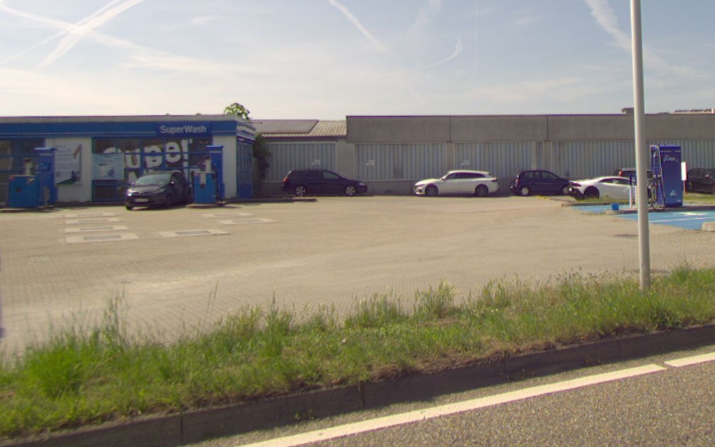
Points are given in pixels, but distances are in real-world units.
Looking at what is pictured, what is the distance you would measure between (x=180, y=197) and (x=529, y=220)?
15.4 metres

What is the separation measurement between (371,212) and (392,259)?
44.7ft

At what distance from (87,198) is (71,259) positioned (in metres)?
20.0

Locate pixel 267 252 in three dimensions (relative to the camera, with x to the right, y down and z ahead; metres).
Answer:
(-1.74, 0.53, 14.23)

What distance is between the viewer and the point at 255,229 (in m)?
18.9

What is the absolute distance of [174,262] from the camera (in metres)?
13.3

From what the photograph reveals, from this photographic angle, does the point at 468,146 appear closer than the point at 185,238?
No

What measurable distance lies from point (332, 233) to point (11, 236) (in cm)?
804

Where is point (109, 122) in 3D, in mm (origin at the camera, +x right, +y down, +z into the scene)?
(-11124, -4483, 32570)

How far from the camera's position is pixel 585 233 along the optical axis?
58.0ft

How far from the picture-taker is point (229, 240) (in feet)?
53.9

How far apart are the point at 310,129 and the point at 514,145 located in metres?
13.0

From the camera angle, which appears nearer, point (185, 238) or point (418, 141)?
point (185, 238)

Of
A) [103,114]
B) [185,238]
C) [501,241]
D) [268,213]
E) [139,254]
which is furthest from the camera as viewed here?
[103,114]

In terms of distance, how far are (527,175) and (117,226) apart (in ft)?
81.7

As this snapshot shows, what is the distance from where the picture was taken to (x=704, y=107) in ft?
156

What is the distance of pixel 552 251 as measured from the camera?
1352 cm

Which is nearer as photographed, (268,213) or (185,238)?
(185,238)

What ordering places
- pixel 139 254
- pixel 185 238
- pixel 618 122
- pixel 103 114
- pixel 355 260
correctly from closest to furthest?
pixel 355 260, pixel 139 254, pixel 185 238, pixel 103 114, pixel 618 122

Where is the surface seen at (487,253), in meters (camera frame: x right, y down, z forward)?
(2.53, 0.57, 13.35)

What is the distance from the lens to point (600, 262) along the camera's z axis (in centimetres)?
1141

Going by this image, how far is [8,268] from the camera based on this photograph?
1298 cm

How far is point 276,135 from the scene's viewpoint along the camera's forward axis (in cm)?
4113
